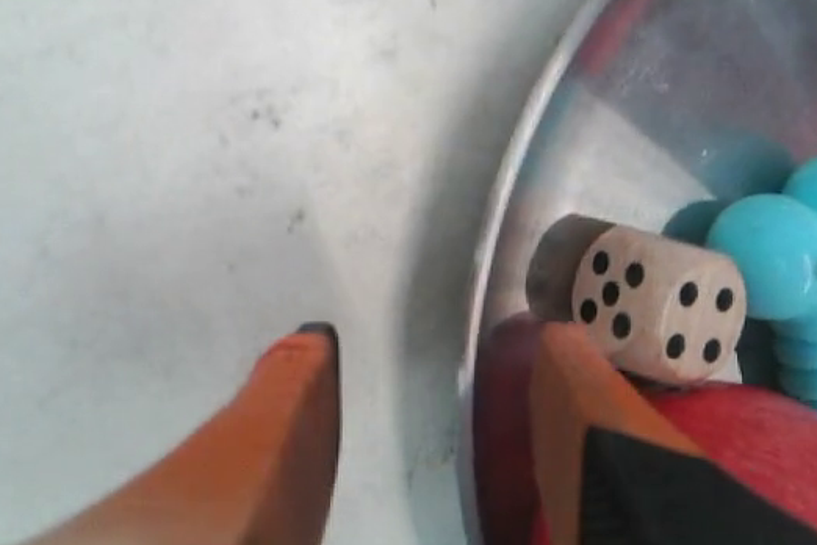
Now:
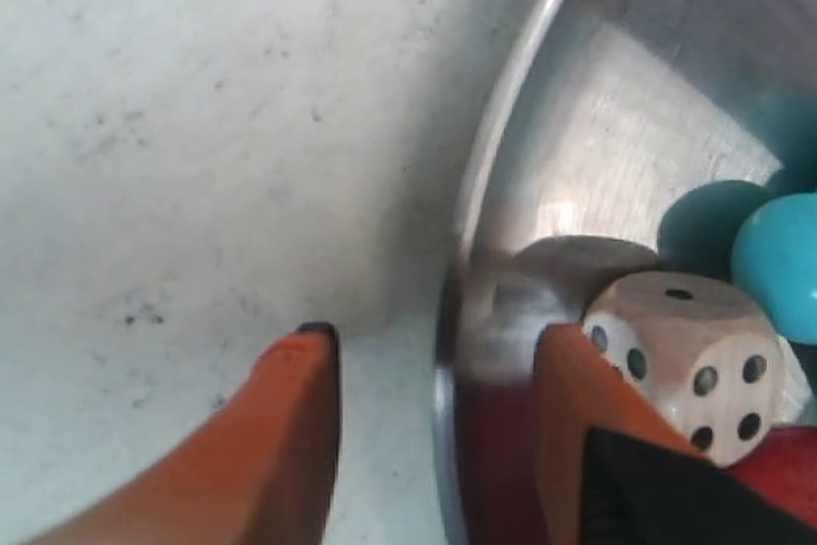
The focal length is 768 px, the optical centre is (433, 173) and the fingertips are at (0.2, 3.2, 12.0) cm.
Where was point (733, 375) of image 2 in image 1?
[708, 296]
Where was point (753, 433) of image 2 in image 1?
[715, 357]
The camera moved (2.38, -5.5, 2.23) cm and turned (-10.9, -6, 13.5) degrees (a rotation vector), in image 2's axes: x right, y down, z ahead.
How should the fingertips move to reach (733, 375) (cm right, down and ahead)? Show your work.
In image 1: (708, 296)
Lens distortion: small
Corrected for the turn = (708, 296) rotated by (10.9, 6, -13.5) degrees = (806, 72)
Disparity in y = 72 - 375 = -303 px
Pixels from centre = 72 - 173 = -101 px
Depth = (focal length * move down - pixels from centre * move ahead) / disparity = (768 * (-5.5) - (-101) * 2.23) / (-303) = (-4224 - (-225.23)) / (-303) = -3998.77 / (-303) = 13.2 cm
Right of the camera = (x - centre x) * depth / focal length = (733 - 433) * 13.2 / 768 = 5.2 cm
Down from the camera = (y - centre y) * depth / focal length = (375 - 173) * 13.2 / 768 = 3.5 cm
From the fingertips = (right, down, depth) - fingertips = (5.2, 3.5, 13.2) - (0.2, 3.2, 12.0) = (5.0, 0.3, 1.2) cm
Between the fingers? maybe
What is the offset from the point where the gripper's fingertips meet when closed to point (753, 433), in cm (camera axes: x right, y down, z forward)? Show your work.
In image 1: (715, 357)
Lens distortion: small
Corrected for the turn = (715, 357) rotated by (10.9, 6, -13.5) degrees = (823, 132)
Disparity in y = 132 - 433 = -301 px
Pixels from centre = 132 - 173 = -41 px
Depth = (focal length * move down - pixels from centre * move ahead) / disparity = (768 * (-5.5) - (-41) * 2.23) / (-301) = (-4224 - (-91.43)) / (-301) = -4132.57 / (-301) = 13.7 cm
Right of the camera = (x - centre x) * depth / focal length = (753 - 433) * 13.7 / 768 = 5.7 cm
Down from the camera = (y - centre y) * depth / focal length = (433 - 173) * 13.7 / 768 = 4.6 cm
From the fingertips = (right, down, depth) - fingertips = (5.7, 4.6, 13.7) - (0.2, 3.2, 12.0) = (5.5, 1.4, 1.7) cm
Between the fingers? no
